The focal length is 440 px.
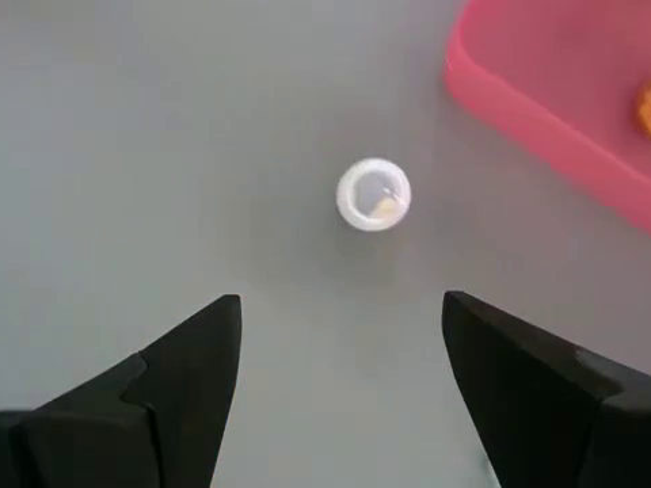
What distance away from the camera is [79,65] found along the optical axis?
0.242 m

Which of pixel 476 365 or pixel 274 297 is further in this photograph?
pixel 274 297

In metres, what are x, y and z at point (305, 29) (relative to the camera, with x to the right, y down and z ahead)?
(-0.011, -0.114, 0.232)

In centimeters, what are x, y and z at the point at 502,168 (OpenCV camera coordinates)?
(9.4, -4.0, 23.6)

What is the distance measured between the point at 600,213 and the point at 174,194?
0.233 meters

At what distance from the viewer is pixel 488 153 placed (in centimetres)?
23.5

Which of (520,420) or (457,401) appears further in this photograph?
(457,401)

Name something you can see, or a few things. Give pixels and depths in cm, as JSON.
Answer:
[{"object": "small white-capped bottle", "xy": [373, 194], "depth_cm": 24.1}, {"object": "pink bin", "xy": [583, 115], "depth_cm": 22.9}]

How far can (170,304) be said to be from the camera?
258 millimetres

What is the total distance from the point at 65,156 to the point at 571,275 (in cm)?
29.3

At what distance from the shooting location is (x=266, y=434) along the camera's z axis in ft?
0.873

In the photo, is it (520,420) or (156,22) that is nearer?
(520,420)

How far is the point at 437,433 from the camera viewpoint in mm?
259

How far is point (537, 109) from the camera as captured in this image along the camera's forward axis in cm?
23.0

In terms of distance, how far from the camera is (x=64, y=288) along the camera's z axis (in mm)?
261

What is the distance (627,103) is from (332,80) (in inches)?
5.95

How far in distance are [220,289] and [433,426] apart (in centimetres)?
14.8

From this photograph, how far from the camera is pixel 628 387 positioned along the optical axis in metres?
0.063
